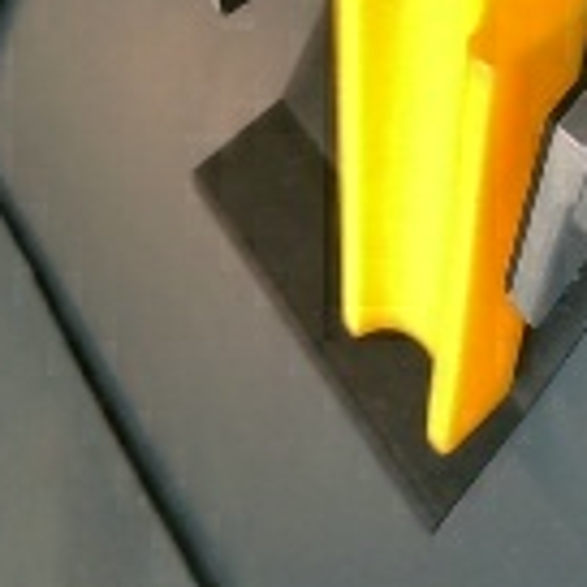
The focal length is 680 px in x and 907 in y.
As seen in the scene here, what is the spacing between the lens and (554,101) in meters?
0.126

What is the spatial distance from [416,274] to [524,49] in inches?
3.29

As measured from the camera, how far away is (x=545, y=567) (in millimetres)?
213

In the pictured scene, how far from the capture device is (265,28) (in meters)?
0.255

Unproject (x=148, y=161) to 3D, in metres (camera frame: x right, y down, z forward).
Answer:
(-0.063, -0.044, 0.301)

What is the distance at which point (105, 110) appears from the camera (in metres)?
0.314

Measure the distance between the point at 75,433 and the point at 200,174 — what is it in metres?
0.137

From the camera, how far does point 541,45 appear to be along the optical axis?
0.115 metres

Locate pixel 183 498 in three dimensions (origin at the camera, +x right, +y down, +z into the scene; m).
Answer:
(-0.049, 0.069, 0.311)

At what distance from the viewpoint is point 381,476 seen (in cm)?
24.7

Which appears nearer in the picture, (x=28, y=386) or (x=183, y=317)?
(x=183, y=317)

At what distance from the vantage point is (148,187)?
0.994 ft

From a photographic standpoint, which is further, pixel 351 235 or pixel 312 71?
pixel 312 71

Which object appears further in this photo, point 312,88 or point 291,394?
point 291,394

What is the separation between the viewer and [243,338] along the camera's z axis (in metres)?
0.279

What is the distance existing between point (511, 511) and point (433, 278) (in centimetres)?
7.2

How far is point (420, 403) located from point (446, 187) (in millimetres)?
60

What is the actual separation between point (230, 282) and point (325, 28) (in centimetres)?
9.0

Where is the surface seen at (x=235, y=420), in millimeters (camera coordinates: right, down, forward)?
(-24, 40, 287)

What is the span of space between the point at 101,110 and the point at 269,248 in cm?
13.3

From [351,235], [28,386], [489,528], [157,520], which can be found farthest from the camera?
[28,386]

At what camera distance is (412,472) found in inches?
7.79

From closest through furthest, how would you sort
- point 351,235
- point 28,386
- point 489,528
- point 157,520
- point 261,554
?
point 351,235 → point 489,528 → point 261,554 → point 157,520 → point 28,386
